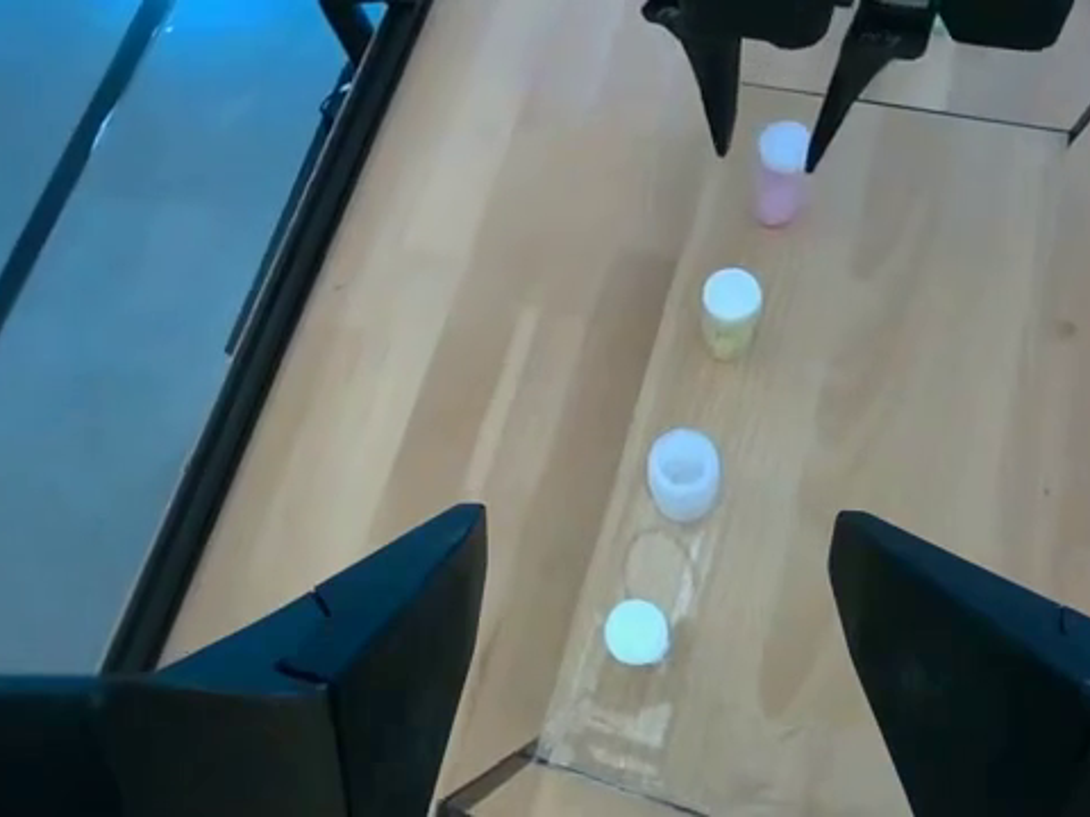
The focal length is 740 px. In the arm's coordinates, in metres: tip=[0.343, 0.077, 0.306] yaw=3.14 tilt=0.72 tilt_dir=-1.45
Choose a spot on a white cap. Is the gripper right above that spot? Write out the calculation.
White cap: at (636, 627)
Where the gripper would land: (678, 647)
Offset right in the image ≈ -0.016 m
Offset up in the image ≈ 0.005 m
Image right, in the arm's axes = (cos(yaw), sin(yaw)) = (cos(3.14), sin(3.14)) = (-1.000, 0.002)
Image up, in the arm's axes = (-sin(yaw), cos(yaw)) = (-0.002, -1.000)
Move = offset right × image right + offset up × image up = -0.016 × (-1.000, 0.002) + 0.005 × (-0.002, -1.000) = (0.016, -0.005) m
Target = tip + move = (0.343, 0.077) + (0.016, -0.005) = (0.359, 0.072) m
Distance to move = √(0.016² + (-0.005)²) = 0.017 m
Lined up (within 0.02 m)? 0.017 < 0.02, so yes
